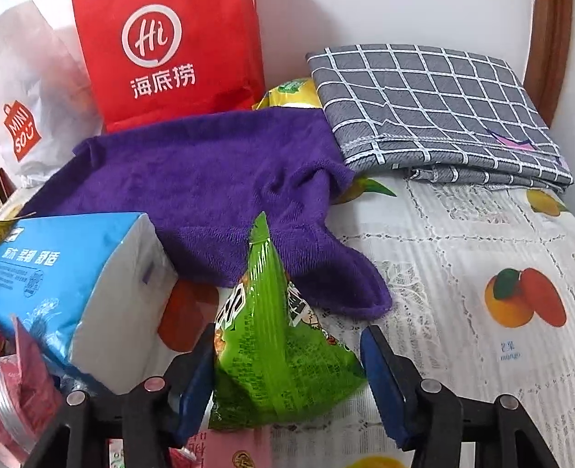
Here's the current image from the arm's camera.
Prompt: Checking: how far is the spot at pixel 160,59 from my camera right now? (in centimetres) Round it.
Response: About 27 cm

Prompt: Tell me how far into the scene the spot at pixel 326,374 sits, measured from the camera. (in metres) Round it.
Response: About 0.09 m

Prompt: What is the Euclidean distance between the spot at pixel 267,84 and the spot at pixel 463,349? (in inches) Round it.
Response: About 16 in

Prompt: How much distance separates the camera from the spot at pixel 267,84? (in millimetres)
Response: About 388 mm

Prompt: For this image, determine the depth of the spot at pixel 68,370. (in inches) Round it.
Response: About 3 in

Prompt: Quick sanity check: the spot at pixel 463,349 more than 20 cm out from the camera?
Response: No

